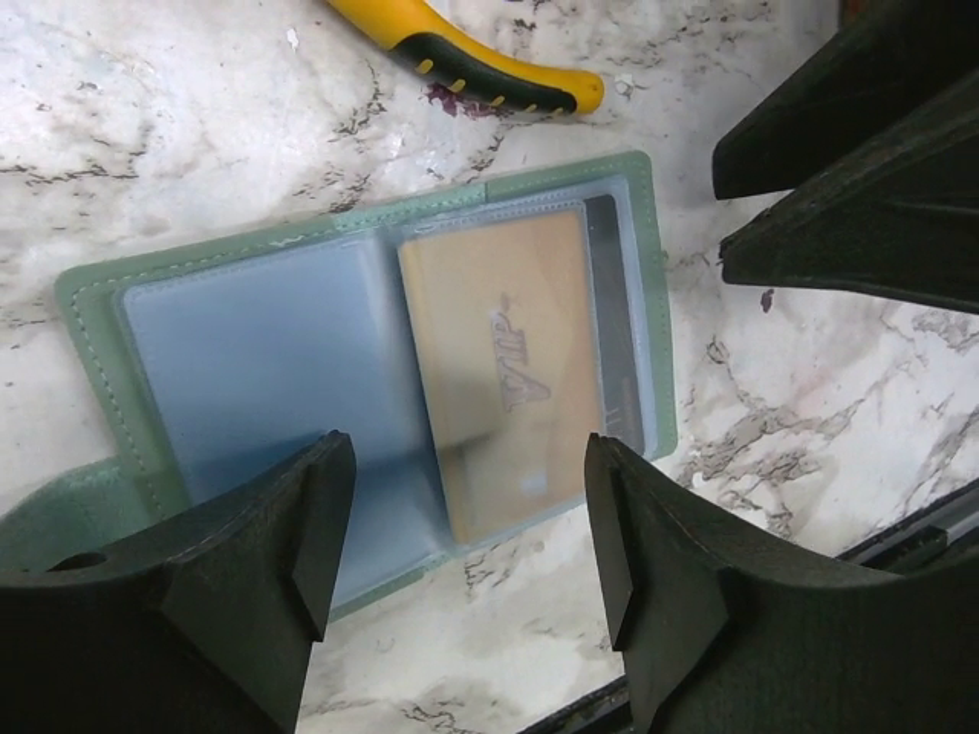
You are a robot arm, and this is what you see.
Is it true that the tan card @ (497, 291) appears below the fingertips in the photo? No
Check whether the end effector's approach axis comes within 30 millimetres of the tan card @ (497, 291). Yes
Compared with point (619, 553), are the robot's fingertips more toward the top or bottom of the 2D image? Top
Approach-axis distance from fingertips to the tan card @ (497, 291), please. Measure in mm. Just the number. 40
